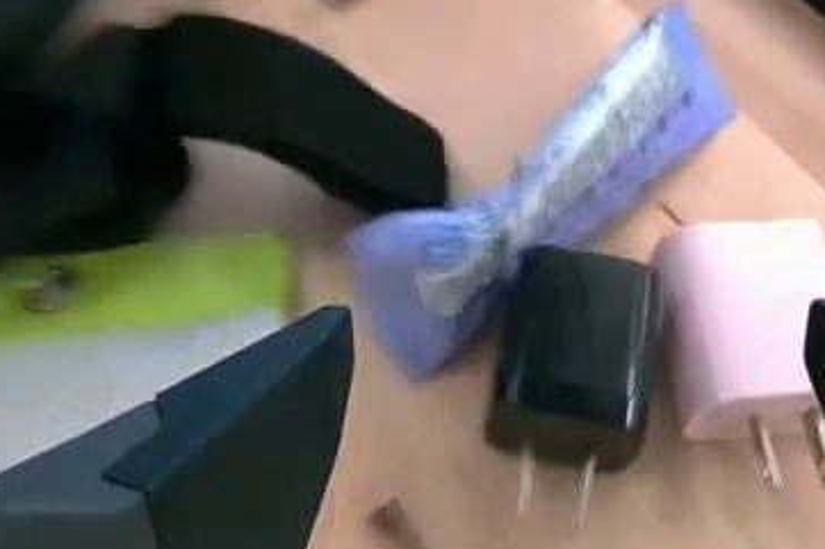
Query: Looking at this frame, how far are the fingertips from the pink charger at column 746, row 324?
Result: 6.1 cm.
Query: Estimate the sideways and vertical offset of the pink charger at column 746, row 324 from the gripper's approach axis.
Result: Right 3.7 cm / down 2.2 cm.
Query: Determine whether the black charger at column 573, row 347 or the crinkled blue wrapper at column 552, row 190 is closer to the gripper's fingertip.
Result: The black charger.
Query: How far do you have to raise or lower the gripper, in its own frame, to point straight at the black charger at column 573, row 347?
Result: Down 2.4 cm.
